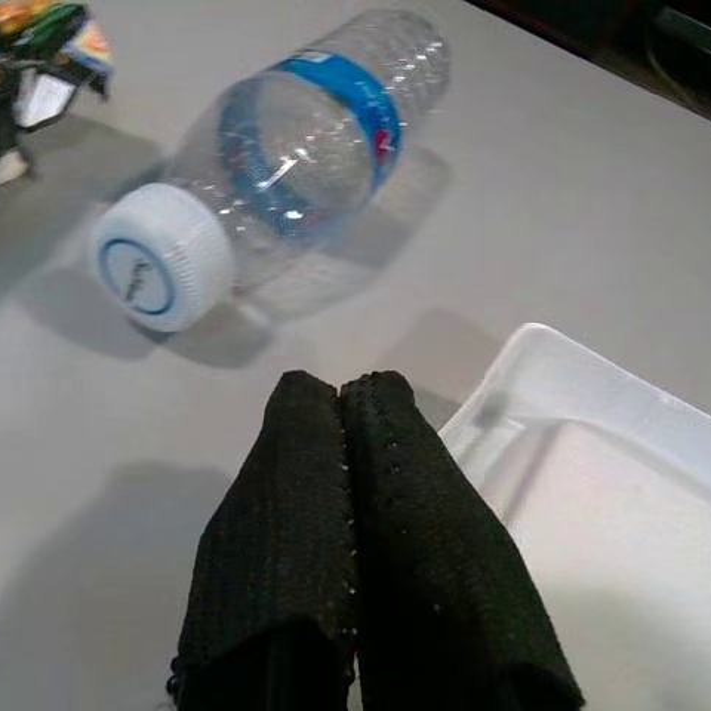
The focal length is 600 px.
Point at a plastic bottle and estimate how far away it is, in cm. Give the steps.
Location: (296, 147)
Edges: (215, 105), (335, 225)
Size in the image = √((335 − 215)² + (225 − 105)²) = 170 px
Physical size ≈ 5.0 cm
Distance = focal length × physical size / size in the image = 600 × 5.0 / 170 = 17.6 cm
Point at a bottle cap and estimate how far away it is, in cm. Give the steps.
Location: (165, 262)
Edges: (118, 202), (208, 308)
Size in the image = √((208 − 118)² + (308 − 202)²) = 139 px
Physical size ≈ 3.2 cm
Distance = focal length × physical size / size in the image = 600 × 3.2 / 139 = 13.8 cm
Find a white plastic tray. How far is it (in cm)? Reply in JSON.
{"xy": [631, 499], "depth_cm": 16.4}
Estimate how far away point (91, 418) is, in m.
0.144
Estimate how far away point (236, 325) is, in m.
0.177
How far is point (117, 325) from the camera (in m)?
0.164
